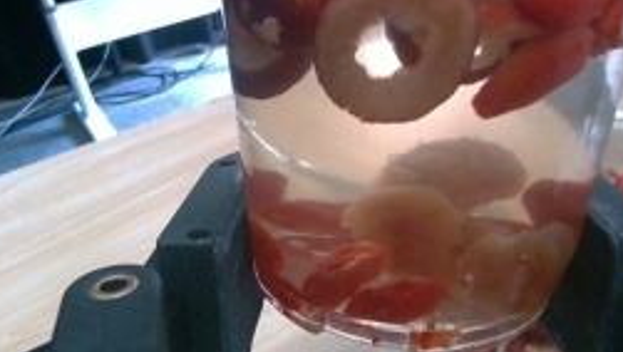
Could you figure out which of point (x=249, y=28) and point (x=155, y=132) is farther away? point (x=155, y=132)
Now find how far point (x=110, y=23) is from point (x=197, y=125). Measure in inches. A rough figure will do. Just the number. 60
Can you tell how far point (x=8, y=325) is from the camera? Measure in inches. A rough figure will do. Just the number. 13
Measured from the camera, is point (x=197, y=125) farther than point (x=132, y=241)? Answer yes or no. yes
How far away from the viewer does point (x=110, y=23) sit? Measure in inches. A rough figure will do. Just the number. 73
If you measured straight from point (x=8, y=325) to point (x=249, y=28) with a ruler, what would you get? Measure in inches. A rough figure will do. Just the number. 13
